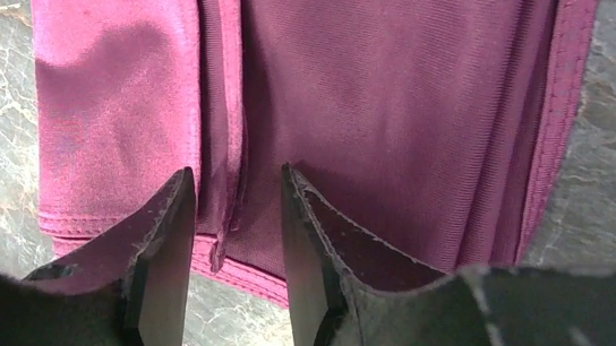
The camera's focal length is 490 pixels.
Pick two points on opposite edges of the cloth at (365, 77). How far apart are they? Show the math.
Actual span ≈ 16.7 cm
Endpoints: (37, 77), (581, 77)
Apparent span = 581 - 37 = 544 px
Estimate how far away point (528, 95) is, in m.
0.114
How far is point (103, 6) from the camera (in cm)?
16.4
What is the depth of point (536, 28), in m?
0.109
